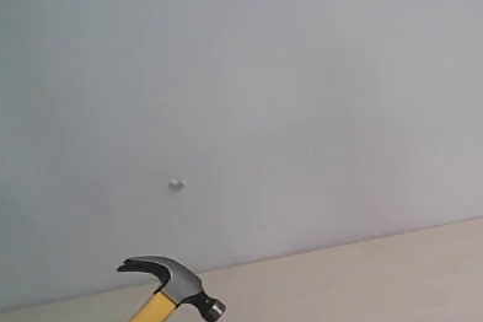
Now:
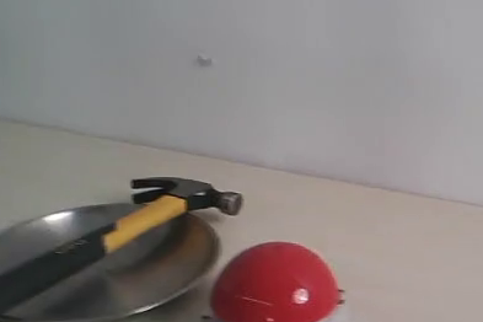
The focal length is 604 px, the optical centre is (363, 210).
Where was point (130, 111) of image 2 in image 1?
[130, 257]
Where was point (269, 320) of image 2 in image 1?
out of view
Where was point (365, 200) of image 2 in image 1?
[372, 255]
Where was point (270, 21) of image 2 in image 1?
[221, 128]
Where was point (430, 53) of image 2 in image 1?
[374, 98]
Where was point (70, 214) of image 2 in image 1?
out of view
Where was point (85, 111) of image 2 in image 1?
[90, 273]
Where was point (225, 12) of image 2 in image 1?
[178, 136]
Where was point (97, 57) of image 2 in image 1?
[82, 221]
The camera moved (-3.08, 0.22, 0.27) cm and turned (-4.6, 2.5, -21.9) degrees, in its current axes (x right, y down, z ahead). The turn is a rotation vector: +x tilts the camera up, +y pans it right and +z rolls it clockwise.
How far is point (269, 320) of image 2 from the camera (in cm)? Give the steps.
Same point in image 1: out of view, so can't triangulate
Depth: about 39.5 cm
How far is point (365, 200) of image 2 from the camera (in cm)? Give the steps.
Same point in image 1: (372, 255)
Lens distortion: small
Corrected for the turn = (372, 255) rotated by (4.6, -2.5, 21.9) degrees = (338, 203)
Shift in x = 338 - 365 = -27 px
Pixels from centre = 338 - 363 = -25 px
Depth = (focal length * move right - pixels from centre * move ahead) / shift = (604 * (-3.08) - (-25) * 0.27) / (-27) = (-1860.32 - (-6.75)) / (-27) = -1853.57 / (-27) = 68.7 cm
